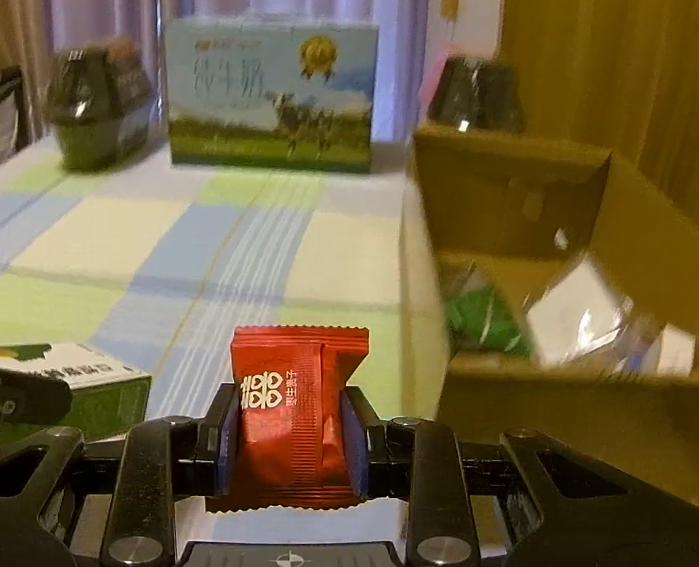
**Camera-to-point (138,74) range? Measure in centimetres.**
About 68.1cm

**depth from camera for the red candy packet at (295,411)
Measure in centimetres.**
About 13.1cm

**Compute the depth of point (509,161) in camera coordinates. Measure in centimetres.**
About 47.6cm

